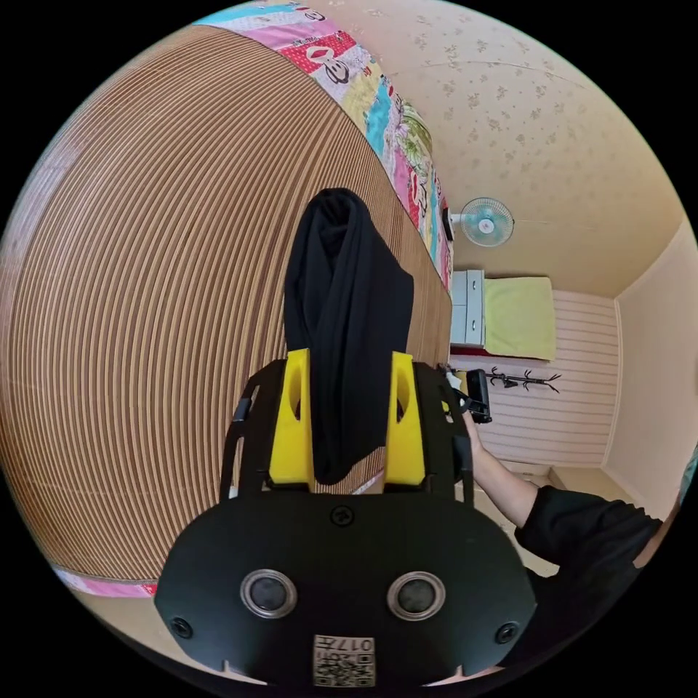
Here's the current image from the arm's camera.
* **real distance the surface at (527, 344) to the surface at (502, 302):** 0.63 meters
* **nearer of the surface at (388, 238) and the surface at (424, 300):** the surface at (388, 238)
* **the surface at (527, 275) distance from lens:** 2.06 meters
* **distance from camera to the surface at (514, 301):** 2.14 meters
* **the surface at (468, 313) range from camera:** 2.31 meters
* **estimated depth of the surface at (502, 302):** 2.22 meters
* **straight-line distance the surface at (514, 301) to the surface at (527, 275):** 0.48 meters
